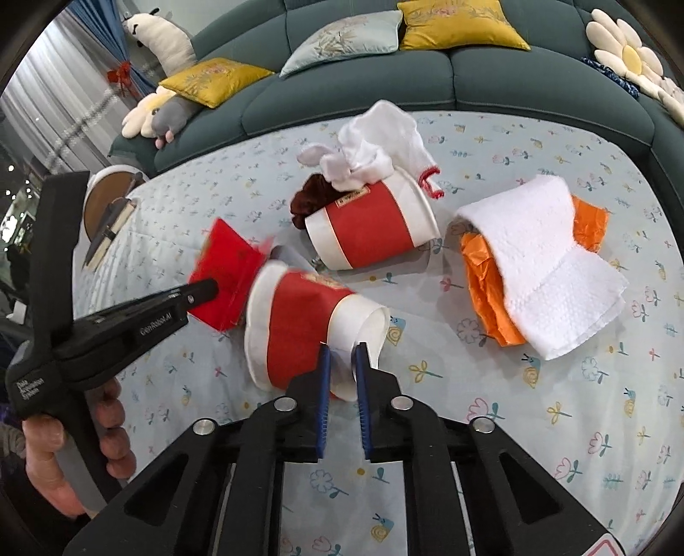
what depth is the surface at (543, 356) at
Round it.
Approx. 11 cm
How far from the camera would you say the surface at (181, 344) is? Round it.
Approx. 23 cm
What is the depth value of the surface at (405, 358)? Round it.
Approx. 16 cm
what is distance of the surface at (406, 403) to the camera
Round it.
Approx. 8 cm
